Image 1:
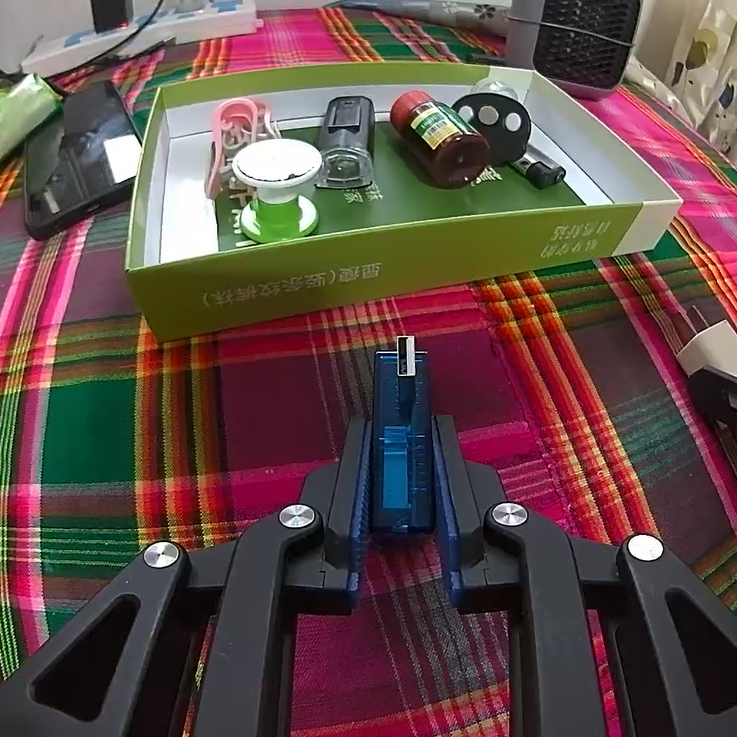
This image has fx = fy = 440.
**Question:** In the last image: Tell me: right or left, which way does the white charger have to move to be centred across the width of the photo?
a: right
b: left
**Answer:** b: left

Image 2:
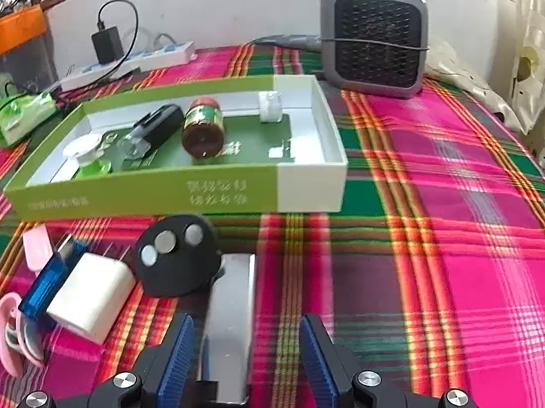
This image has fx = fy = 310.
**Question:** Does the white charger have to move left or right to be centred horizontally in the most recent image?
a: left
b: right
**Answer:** b: right

